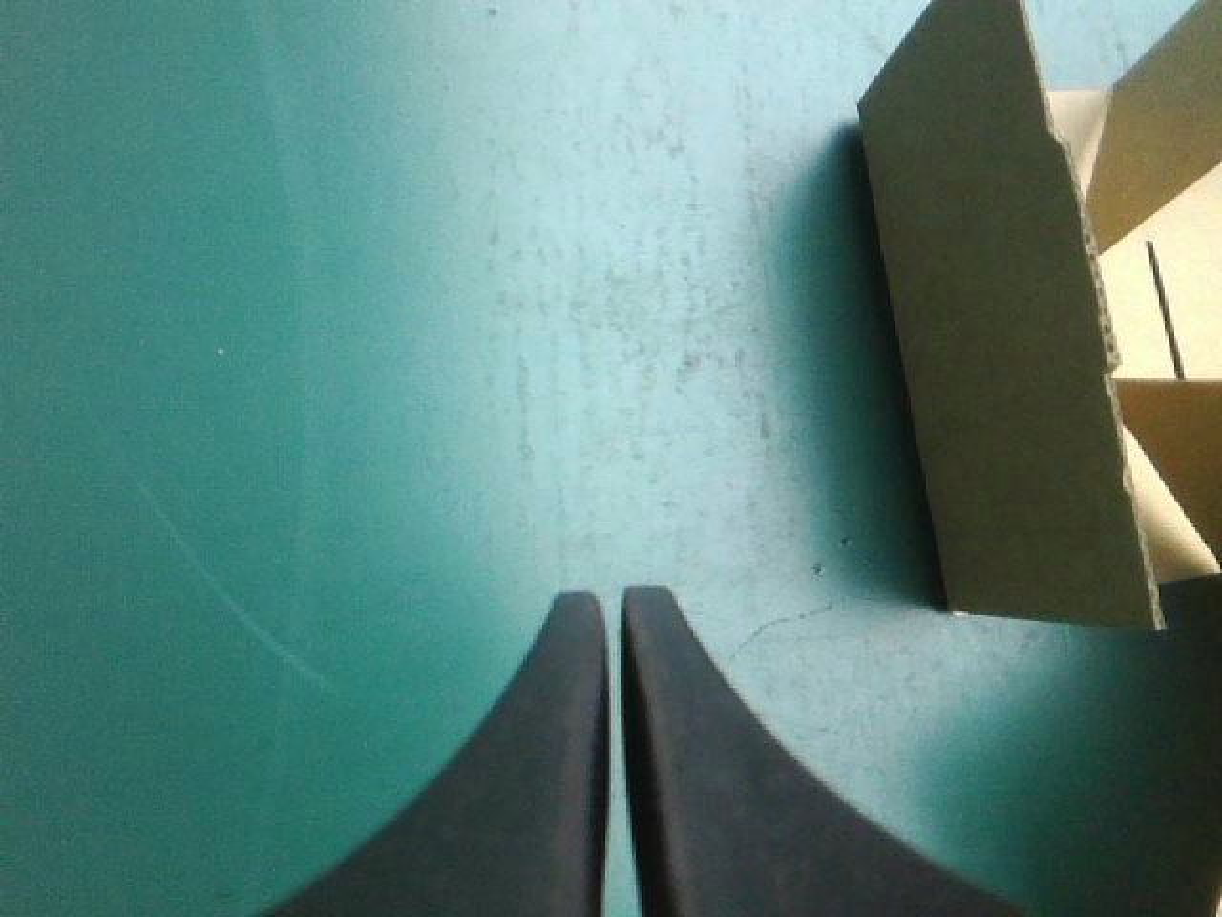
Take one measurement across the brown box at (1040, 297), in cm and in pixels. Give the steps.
Real size ≈ 14.0 cm
Opposite edges: (1040, 73), (1040, 618)
Size in the image = 618 - 73 = 545 px
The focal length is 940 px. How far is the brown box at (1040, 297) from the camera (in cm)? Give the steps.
Distance from the camera = focal length * real size / size in the image = 940 * 14.0 / 545 = 24.1 cm
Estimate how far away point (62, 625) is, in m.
0.273
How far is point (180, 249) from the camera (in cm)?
29.8
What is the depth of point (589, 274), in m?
0.314
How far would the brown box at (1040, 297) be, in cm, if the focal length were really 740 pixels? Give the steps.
Distance from the camera = focal length * real size / size in the image = 740 * 14.0 / 545 = 19.0 cm
